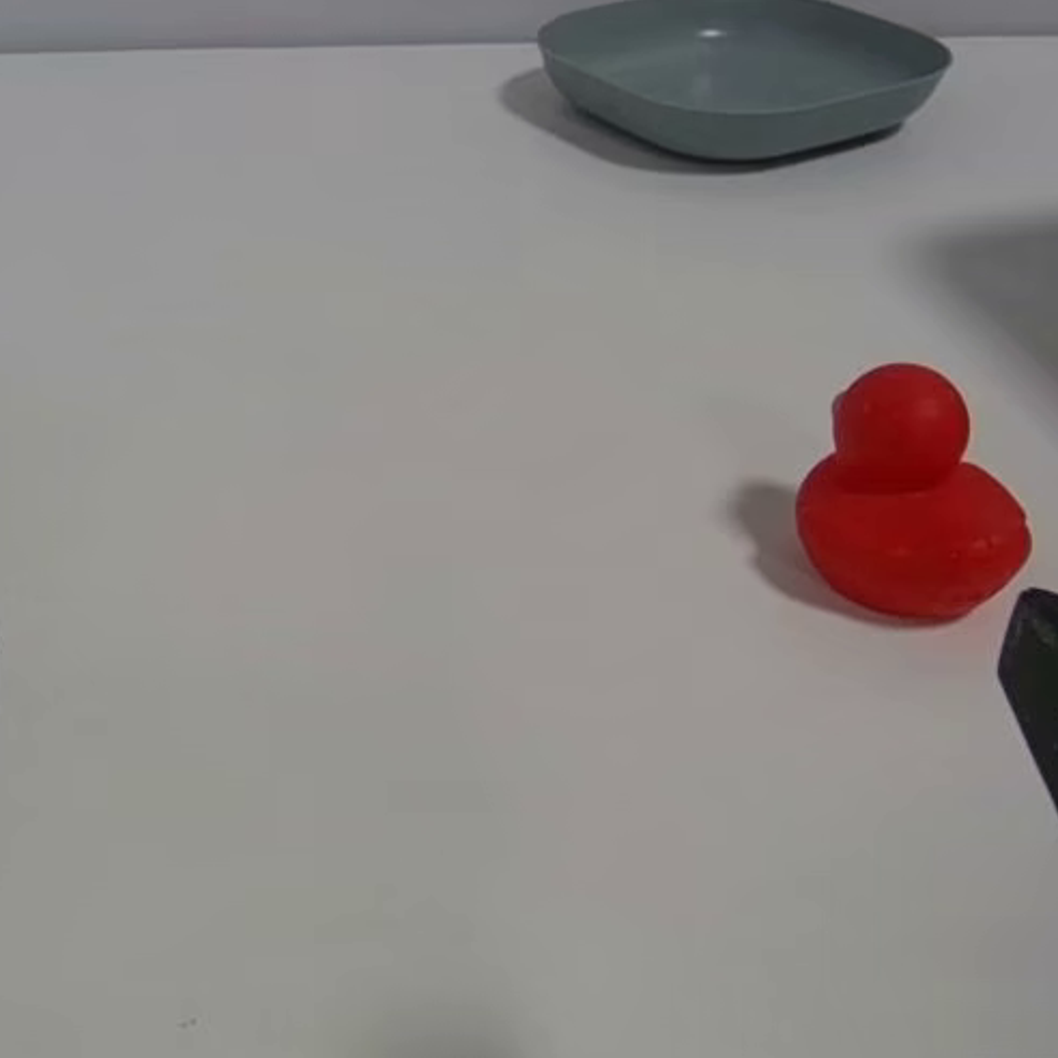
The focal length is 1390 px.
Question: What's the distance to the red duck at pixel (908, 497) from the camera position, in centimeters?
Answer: 29.2 cm, roughly.

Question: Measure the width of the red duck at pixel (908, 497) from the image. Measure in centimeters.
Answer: Just about 3.9 cm.

